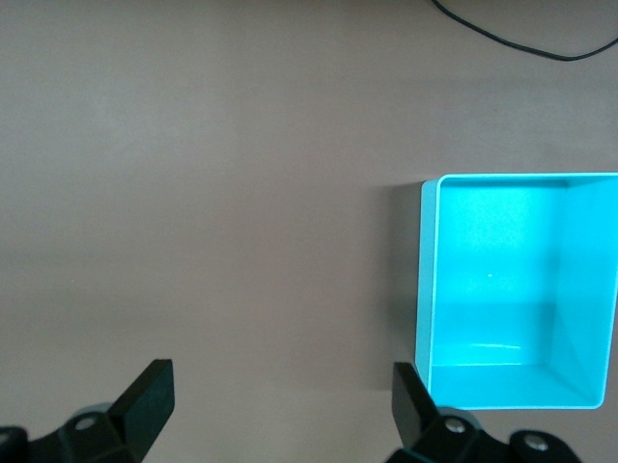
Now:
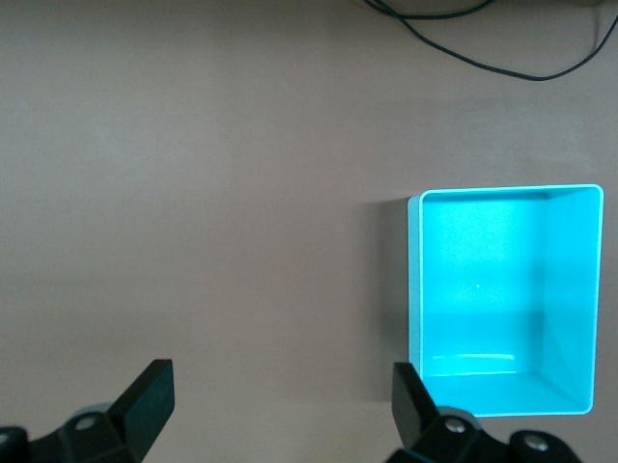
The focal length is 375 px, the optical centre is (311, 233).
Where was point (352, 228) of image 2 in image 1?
[363, 212]
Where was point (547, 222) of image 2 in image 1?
[565, 211]
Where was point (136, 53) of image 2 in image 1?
[138, 17]
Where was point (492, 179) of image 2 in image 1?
[511, 165]
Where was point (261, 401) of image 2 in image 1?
[263, 387]
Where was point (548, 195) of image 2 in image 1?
[568, 183]
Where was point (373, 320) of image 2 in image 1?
[381, 308]
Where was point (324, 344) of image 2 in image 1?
[330, 331]
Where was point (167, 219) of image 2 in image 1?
[169, 197]
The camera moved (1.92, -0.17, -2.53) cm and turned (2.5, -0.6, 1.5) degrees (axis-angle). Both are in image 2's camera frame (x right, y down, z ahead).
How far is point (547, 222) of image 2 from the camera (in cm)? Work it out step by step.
Same point in image 1: (565, 211)
Lens distortion: small
With the camera's turn undone = (565, 211) rotated by (-2.5, 0.6, -1.5) degrees = (570, 221)
Parallax in x = 570 - 547 = 23 px
Pixels from centre = 570 - 311 = 259 px
Depth = (focal length · move right - pixels from centre · move ahead) / parallax = (375 · 1.92 - 259 · (-2.53)) / 23 = (720 - (-655.27)) / 23 = 1375.27 / 23 = 59.8 cm
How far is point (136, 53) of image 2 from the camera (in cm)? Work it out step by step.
Same point in image 1: (138, 17)
Lens distortion: small
With the camera's turn undone = (138, 17) rotated by (-2.5, 0.6, -1.5) degrees = (141, 44)
Parallax in y = 44 - 53 = -9 px, too small to triangulate
Depth by eye ≈ 56.6 cm
